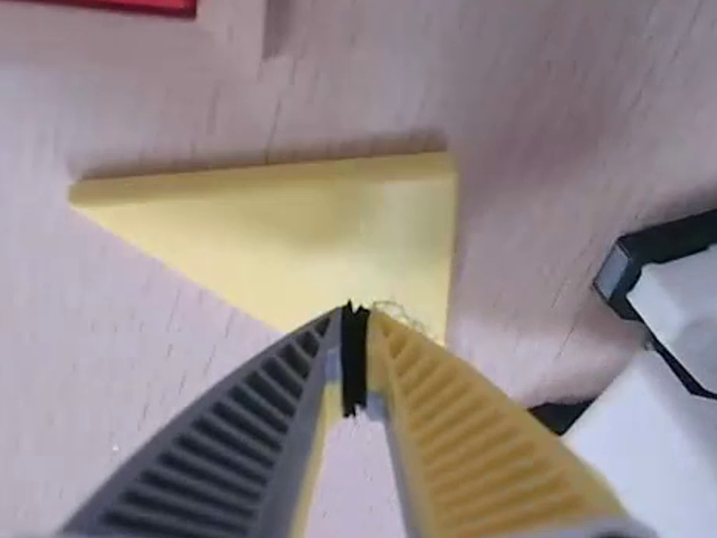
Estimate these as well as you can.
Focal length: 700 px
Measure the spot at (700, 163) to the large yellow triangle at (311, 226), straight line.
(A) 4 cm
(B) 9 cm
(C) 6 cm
(B)
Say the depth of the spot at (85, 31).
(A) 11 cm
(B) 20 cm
(A)
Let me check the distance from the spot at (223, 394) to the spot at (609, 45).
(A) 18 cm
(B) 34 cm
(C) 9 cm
(C)
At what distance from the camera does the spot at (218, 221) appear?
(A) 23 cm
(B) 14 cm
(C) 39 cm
(B)
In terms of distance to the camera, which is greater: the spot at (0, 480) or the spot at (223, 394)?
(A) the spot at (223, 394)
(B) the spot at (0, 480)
(B)
